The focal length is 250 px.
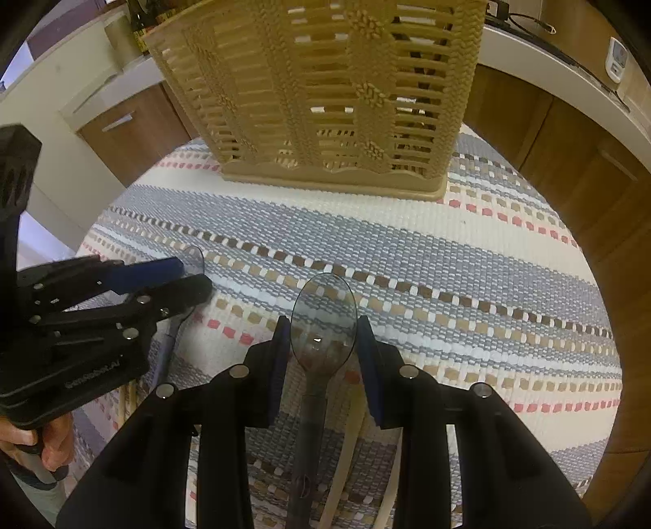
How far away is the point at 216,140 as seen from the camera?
0.16m

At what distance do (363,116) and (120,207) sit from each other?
0.935ft

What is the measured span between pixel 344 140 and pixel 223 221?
109 mm

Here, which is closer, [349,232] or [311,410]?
[311,410]

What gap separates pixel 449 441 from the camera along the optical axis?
0.324ft

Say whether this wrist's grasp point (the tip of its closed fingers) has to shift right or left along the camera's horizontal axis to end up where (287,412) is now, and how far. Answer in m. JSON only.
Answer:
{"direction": "left", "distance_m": 0.021}

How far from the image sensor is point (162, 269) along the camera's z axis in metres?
0.15

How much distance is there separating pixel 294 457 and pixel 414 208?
17.0 cm

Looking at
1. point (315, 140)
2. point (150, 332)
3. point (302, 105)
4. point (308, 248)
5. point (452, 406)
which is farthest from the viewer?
point (308, 248)

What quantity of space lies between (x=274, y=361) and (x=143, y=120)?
550 mm

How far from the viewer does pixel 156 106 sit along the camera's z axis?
31.7cm

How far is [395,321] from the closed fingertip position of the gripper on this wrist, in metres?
0.04

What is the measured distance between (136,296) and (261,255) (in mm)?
85

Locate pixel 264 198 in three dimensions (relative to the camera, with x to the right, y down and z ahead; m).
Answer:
(-0.046, -0.050, 0.183)

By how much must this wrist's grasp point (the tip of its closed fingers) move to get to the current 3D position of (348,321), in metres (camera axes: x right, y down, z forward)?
(0.012, -0.005, 0.005)

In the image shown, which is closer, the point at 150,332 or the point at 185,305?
the point at 150,332

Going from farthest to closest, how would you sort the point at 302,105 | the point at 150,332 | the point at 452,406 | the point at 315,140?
the point at 315,140 → the point at 302,105 → the point at 150,332 → the point at 452,406

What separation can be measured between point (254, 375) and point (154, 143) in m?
0.57

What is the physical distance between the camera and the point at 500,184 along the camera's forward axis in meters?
0.16

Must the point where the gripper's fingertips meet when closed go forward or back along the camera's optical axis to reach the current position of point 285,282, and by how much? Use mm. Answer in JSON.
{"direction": "forward", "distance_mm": 23}

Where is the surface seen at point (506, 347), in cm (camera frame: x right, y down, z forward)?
(10.7, 4.9, 11.3)

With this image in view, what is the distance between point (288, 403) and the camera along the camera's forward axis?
0.399 feet

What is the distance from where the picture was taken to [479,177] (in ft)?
0.53

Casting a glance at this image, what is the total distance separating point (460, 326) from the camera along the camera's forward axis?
0.12 m

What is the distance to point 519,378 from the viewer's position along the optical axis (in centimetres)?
10.3

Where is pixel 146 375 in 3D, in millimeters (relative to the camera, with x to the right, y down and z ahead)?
(-131, 81, 137)

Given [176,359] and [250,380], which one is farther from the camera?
[176,359]
